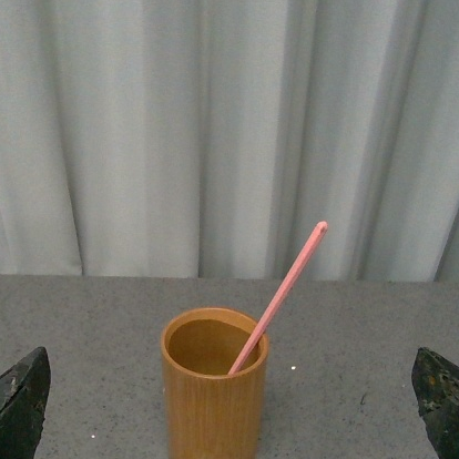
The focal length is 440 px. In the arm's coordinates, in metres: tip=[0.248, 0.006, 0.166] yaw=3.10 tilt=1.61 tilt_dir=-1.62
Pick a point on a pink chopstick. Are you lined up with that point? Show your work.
Pink chopstick: at (320, 227)
Where the gripper would land if it went straight down: below the picture
Offset right in the picture ~ 0.077 m
Offset up in the picture ~ 0.184 m
Picture right, in the arm's axes = (cos(yaw), sin(yaw)) = (cos(3.10), sin(3.10)) = (-0.999, 0.042)
Picture up, in the arm's axes = (-sin(yaw), cos(yaw)) = (-0.042, -0.999)
Move = offset right * picture right + offset up * picture up = 0.077 * (-0.999, 0.042) + 0.184 * (-0.042, -0.999) = (-0.085, -0.181) m
Goal = tip + move = (0.248, 0.006) + (-0.085, -0.181) = (0.163, -0.175) m
Distance to move = sqrt((-0.085)**2 + (-0.181)**2) = 0.200 m
Lined up (within 0.02 m)? 0.200 >= 0.02, so no
